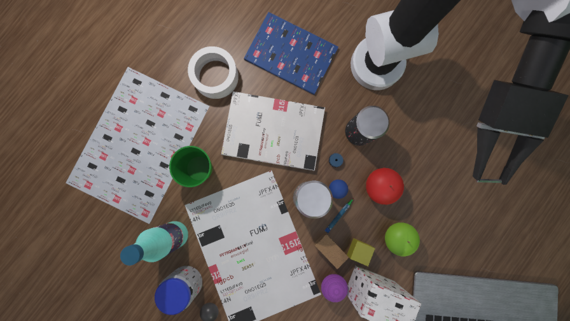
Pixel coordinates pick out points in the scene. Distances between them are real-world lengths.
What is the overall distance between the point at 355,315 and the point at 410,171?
344 millimetres

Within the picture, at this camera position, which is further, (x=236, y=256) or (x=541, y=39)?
(x=236, y=256)

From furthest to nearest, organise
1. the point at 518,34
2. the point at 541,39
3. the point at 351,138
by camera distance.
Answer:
the point at 518,34, the point at 351,138, the point at 541,39

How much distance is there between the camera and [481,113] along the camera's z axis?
0.47 m

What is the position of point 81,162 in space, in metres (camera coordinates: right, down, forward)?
(-0.459, 0.004, 0.773)

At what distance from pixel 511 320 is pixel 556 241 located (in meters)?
0.20

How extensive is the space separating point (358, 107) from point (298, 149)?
173 mm

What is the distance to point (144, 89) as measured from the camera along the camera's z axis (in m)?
0.79

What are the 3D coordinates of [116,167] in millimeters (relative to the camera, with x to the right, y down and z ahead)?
(-379, 16, 774)

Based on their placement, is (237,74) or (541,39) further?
(237,74)

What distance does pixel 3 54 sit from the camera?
788 mm

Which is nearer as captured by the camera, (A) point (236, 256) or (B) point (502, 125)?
(B) point (502, 125)

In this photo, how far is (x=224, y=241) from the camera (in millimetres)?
766

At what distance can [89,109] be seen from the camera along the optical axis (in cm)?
78.3

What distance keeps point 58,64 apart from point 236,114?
430mm

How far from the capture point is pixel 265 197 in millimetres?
775

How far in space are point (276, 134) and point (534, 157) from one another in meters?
0.60

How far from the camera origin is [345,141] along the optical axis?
78.8 centimetres

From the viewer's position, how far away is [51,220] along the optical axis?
76.3 cm

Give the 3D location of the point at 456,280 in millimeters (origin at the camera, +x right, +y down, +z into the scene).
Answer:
(379, 265, 758)

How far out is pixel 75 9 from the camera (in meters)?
0.80

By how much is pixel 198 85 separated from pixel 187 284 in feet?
1.35

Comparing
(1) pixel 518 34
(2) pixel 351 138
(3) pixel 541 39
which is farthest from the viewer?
(1) pixel 518 34
